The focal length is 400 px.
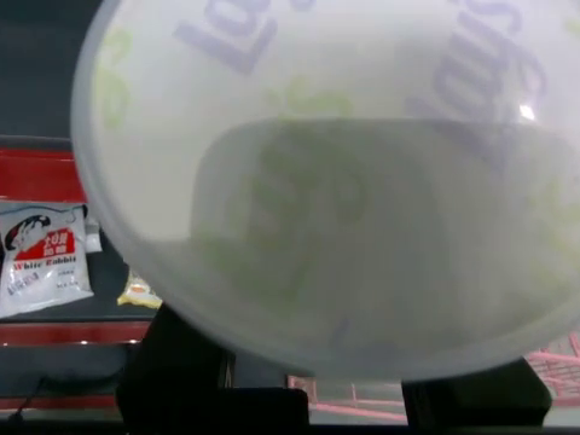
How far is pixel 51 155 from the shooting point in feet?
0.86

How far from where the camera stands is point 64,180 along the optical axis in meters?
0.27

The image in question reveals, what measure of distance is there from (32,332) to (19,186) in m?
0.44

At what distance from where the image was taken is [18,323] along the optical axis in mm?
589

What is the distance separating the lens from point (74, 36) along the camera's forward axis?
33.3 centimetres

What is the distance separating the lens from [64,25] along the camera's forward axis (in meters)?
0.34

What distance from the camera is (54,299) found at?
603 millimetres

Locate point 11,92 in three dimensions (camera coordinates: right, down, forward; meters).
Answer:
(-0.209, -0.094, 0.285)

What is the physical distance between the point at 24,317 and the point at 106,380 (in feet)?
1.35

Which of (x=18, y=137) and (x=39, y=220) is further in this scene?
(x=39, y=220)

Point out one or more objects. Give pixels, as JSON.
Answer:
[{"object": "held can", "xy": [363, 170]}]

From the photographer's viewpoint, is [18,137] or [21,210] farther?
[21,210]

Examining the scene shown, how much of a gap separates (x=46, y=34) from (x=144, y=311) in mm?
436

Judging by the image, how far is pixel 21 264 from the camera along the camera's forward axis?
0.60 m

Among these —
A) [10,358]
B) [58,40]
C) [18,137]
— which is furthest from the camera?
[10,358]

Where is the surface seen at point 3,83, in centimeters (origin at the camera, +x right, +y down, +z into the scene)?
(-21.8, -10.2, 28.8)

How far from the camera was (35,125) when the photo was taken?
0.889 ft

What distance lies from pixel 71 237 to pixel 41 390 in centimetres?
51.3
